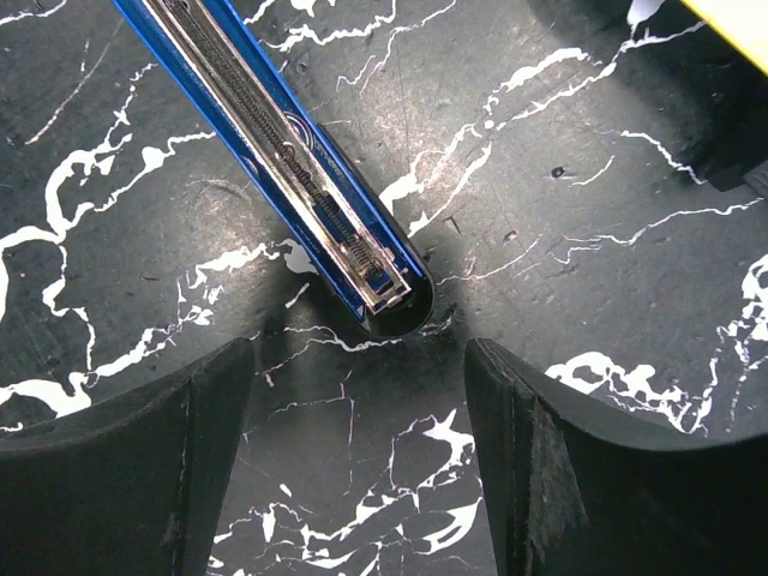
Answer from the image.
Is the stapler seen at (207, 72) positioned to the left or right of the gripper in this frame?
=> Left
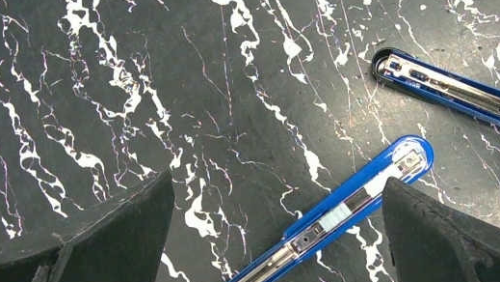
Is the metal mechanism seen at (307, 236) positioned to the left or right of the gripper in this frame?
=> Right
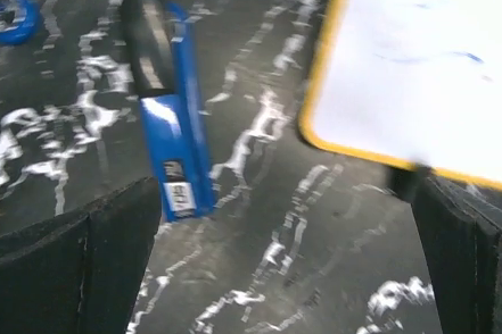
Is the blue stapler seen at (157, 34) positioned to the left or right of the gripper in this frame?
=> Left
